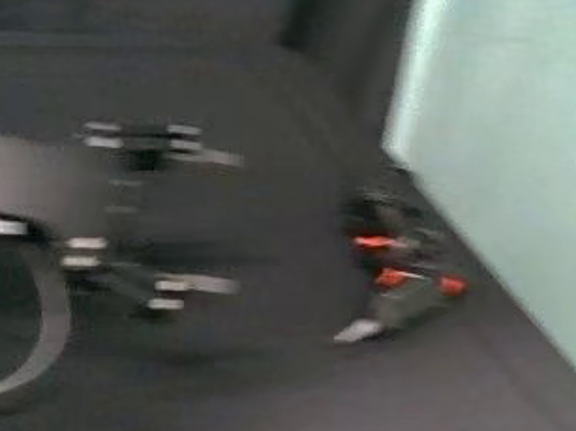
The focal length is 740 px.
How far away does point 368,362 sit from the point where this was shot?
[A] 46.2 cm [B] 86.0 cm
[A]

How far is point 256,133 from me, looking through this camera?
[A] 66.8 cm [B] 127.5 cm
[A]

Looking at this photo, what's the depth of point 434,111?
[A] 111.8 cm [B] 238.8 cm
[A]

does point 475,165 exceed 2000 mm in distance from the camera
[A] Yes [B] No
[B]

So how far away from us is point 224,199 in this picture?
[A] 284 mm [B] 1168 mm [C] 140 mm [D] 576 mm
[D]

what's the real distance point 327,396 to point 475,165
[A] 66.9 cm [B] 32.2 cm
[A]

